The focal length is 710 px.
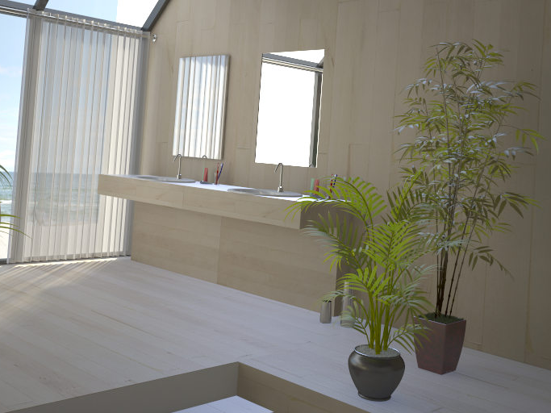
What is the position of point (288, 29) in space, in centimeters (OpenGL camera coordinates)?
(10, 135, -536)

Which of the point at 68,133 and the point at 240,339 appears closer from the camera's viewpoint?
the point at 240,339

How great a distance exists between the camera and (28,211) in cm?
595

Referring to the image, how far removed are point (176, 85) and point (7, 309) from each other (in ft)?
8.61

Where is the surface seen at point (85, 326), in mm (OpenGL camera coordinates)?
(-1096, -685, -4237)

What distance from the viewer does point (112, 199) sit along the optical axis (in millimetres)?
6441

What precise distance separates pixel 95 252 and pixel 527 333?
3843 mm

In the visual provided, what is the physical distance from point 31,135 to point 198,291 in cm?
191

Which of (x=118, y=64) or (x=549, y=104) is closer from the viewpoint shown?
(x=549, y=104)

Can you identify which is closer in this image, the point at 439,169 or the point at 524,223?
the point at 439,169

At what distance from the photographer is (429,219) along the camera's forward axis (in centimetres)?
351

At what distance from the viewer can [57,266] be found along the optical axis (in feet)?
19.8

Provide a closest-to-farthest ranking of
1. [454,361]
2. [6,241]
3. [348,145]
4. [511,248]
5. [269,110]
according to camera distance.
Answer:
[454,361] → [511,248] → [348,145] → [269,110] → [6,241]

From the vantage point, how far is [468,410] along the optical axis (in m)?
3.29

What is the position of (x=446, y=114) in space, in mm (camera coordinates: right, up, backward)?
(891, 480, -3688)

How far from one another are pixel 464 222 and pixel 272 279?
62.0 inches

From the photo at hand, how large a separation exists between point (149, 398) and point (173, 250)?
9.24 feet

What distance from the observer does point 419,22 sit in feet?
14.9

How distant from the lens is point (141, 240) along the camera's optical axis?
6473 mm

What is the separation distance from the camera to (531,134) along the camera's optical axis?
3667 millimetres

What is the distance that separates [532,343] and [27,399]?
265cm

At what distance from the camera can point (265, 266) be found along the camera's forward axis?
5.36 meters

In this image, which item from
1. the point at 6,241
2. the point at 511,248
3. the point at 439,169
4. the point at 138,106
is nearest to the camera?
the point at 439,169
